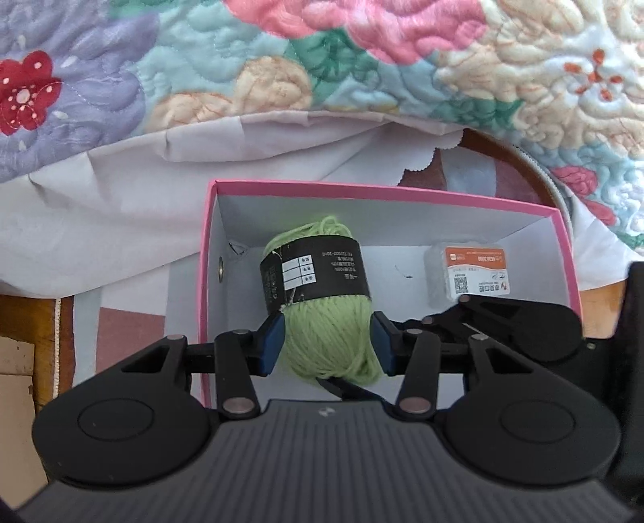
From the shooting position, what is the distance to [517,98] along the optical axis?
12.6 cm

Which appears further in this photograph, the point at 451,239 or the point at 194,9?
the point at 451,239

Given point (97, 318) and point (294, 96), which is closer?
point (294, 96)

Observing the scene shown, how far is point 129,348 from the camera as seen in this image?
0.194m

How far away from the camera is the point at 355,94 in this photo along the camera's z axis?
163mm

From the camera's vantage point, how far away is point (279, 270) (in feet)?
0.554

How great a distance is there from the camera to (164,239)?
0.661ft

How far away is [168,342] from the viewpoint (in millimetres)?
82

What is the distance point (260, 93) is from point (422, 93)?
9.3cm

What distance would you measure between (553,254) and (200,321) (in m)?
0.268

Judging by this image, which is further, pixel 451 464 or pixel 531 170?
pixel 531 170

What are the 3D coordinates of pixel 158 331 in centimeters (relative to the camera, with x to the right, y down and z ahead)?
(-13.0, 6.3, 20.6)

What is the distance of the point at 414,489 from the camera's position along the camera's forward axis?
37 millimetres

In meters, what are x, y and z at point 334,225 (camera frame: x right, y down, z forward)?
(0.007, -0.015, 0.185)

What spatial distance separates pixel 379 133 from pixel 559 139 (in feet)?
0.473

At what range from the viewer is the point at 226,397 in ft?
0.202

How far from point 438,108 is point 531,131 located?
67 mm
